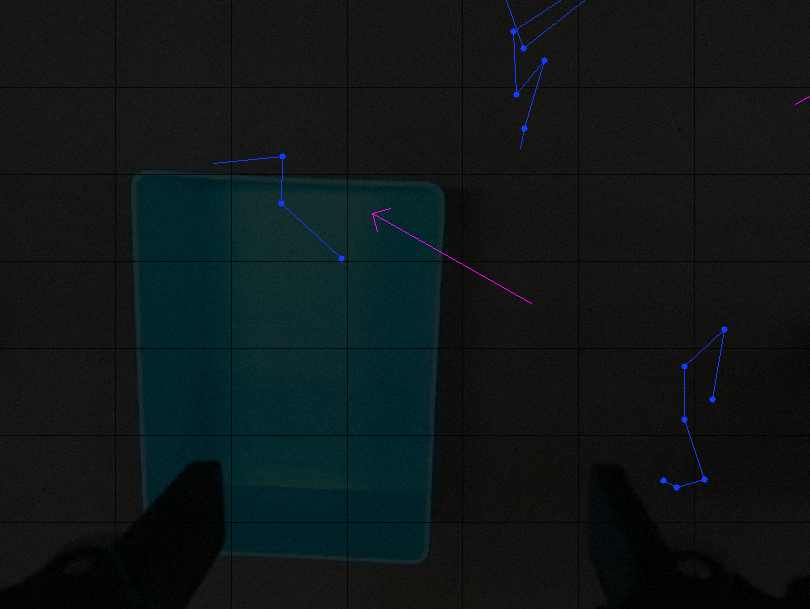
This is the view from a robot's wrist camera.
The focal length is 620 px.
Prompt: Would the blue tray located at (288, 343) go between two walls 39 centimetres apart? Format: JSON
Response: {"value": true}

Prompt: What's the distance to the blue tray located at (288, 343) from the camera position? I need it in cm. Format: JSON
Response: {"value_cm": 59.4}

